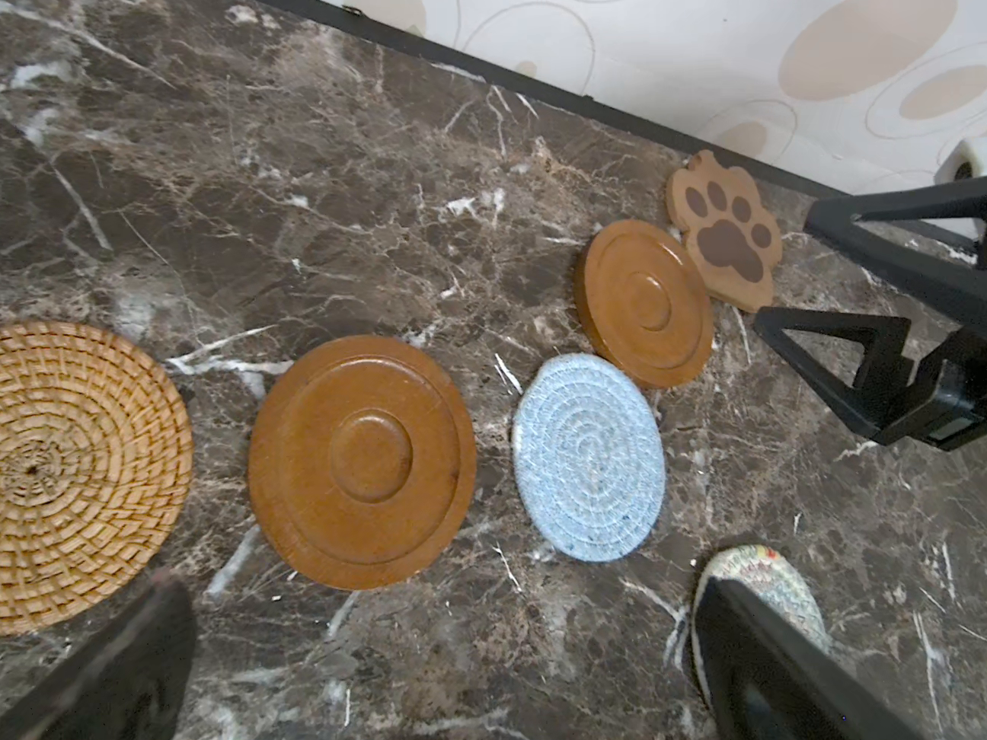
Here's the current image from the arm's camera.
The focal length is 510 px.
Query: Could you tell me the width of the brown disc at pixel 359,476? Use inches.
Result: 4.2
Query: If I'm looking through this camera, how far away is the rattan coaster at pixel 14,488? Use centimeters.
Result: 19.3
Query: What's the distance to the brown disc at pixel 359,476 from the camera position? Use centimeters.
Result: 24.2
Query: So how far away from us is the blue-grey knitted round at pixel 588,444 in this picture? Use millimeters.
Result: 297
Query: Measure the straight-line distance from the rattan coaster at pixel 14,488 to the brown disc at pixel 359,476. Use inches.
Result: 5.2
